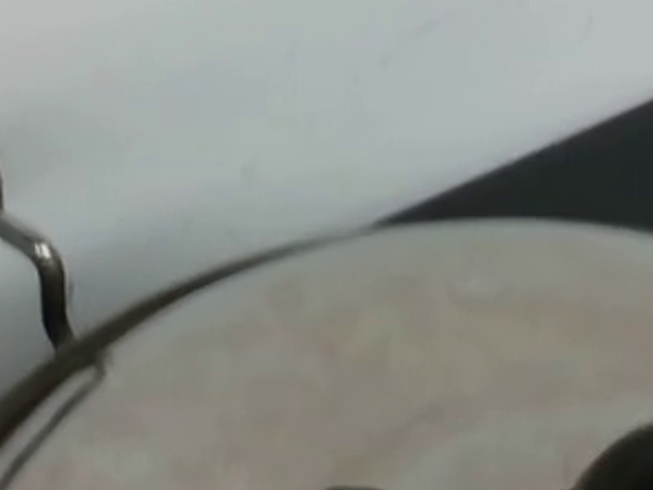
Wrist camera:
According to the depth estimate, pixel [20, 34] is 32.9 cm from the camera.
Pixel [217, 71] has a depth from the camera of 37.7 cm.
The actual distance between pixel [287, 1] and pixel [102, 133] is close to 6.4 cm.
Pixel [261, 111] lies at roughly 39.8 cm from the camera.
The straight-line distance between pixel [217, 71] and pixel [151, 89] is 2.1 cm.
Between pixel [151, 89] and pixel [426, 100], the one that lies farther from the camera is pixel [426, 100].
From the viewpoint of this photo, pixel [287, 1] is 37.5 cm away.
